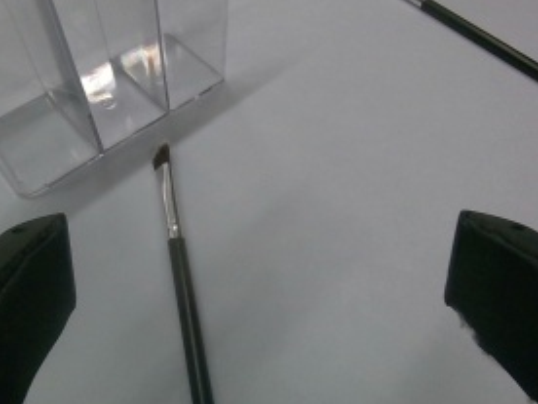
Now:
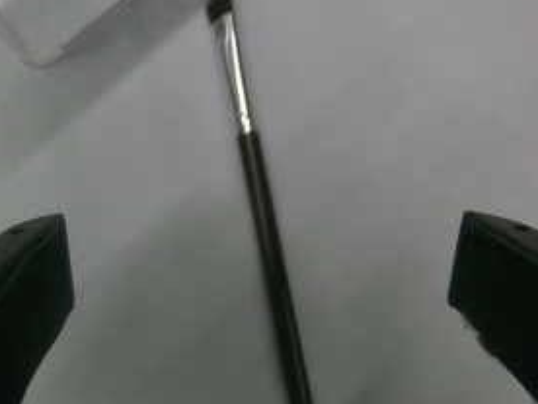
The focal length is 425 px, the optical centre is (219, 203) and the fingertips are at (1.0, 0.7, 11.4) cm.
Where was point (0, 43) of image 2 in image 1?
[5, 183]
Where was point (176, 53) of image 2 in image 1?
[128, 189]
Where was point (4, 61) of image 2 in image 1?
[5, 194]
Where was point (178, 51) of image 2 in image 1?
[130, 188]
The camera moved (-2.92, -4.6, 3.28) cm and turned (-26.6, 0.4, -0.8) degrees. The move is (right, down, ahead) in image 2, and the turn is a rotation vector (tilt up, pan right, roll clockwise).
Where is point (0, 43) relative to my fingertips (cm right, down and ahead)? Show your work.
In image 1: (5, 183)
Lens distortion: small
With the camera's turn undone = (5, 183) rotated by (26.6, -0.4, 0.8) degrees = (-29, -40)
Parallax in y = -40 - 43 = -83 px
Pixels from centre = -40 - 203 = -243 px
Depth = (focal length * move down - pixels from centre * move ahead) / parallax = (425 * (-4.6) - (-243) * 3.28) / (-83) = (-1955 - (-797.04)) / (-83) = -1157.96 / (-83) = 14.0 cm
Right of the camera = (x - centre x) * depth / focal length = (0 - 219) * 14.0 / 425 = -7.2 cm
Down from the camera = (y - centre y) * depth / focal length = (43 - 203) * 14.0 / 425 = -5.3 cm
From the fingertips = (right, down, depth) - fingertips = (-7.2, -5.3, 14.0) - (1.0, 0.7, 11.4) = (-8.2, -6.0, 2.6) cm
Between the fingers? no
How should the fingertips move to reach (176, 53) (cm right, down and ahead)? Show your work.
In image 1: (128, 189)
Lens distortion: small
With the camera's turn undone = (128, 189) rotated by (26.6, -0.4, 0.8) degrees = (114, -29)
Parallax in y = -29 - 53 = -82 px
Pixels from centre = -29 - 203 = -232 px
Depth = (focal length * move down - pixels from centre * move ahead) / parallax = (425 * (-4.6) - (-232) * 3.28) / (-82) = (-1955 - (-760.96)) / (-82) = -1194.04 / (-82) = 14.6 cm
Right of the camera = (x - centre x) * depth / focal length = (176 - 219) * 14.6 / 425 = -1.5 cm
Down from the camera = (y - centre y) * depth / focal length = (53 - 203) * 14.6 / 425 = -5.2 cm
From the fingertips = (right, down, depth) - fingertips = (-1.5, -5.2, 14.6) - (1.0, 0.7, 11.4) = (-2.5, -5.9, 3.2) cm
Between the fingers? no
